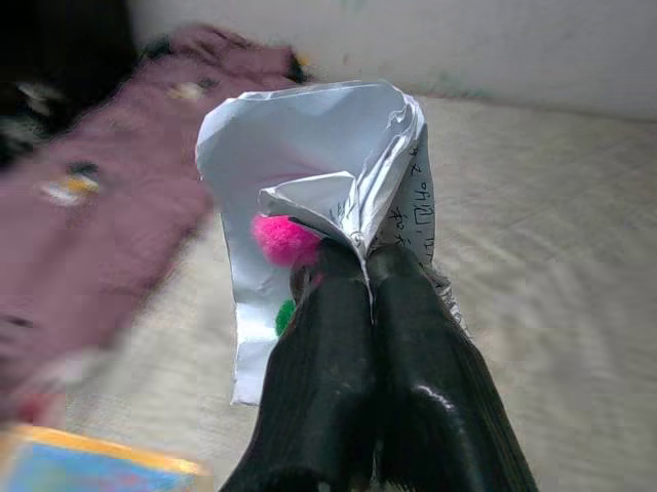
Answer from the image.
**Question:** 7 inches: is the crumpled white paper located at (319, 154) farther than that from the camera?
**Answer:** No

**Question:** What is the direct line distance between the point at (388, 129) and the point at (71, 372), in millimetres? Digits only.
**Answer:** 480

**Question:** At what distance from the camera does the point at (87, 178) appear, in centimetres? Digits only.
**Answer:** 76

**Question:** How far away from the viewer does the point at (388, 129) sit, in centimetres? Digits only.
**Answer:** 10

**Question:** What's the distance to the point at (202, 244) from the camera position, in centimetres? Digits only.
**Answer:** 66

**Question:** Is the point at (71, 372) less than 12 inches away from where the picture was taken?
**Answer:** No

